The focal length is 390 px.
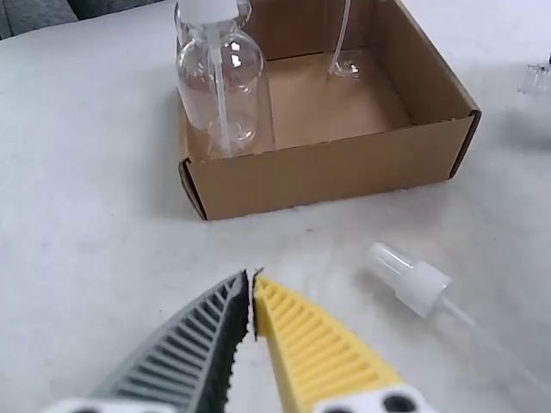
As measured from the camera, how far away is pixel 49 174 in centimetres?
30.0

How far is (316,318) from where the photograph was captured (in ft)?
0.360

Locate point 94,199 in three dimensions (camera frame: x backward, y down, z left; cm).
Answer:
(-28.0, -0.5, 13.1)

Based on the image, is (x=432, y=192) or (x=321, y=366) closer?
(x=321, y=366)

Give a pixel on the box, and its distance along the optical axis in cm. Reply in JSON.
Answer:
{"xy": [326, 175], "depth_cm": 24.2}

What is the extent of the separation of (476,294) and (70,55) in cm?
42.3

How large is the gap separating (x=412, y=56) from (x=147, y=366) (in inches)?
10.85

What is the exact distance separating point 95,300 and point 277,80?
0.759 ft

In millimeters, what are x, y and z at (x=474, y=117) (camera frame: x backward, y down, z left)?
(-229, -52, -116)

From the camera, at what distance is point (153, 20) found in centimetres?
42.9

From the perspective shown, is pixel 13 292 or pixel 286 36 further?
pixel 286 36

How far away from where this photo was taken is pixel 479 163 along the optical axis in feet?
0.902

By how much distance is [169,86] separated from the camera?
35.3 centimetres

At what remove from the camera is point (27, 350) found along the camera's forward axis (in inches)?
8.62

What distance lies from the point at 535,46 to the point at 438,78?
0.167 m

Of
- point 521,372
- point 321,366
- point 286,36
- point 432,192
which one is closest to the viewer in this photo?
point 321,366

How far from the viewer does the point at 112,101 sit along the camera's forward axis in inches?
13.63

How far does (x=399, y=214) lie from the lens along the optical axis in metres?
0.253
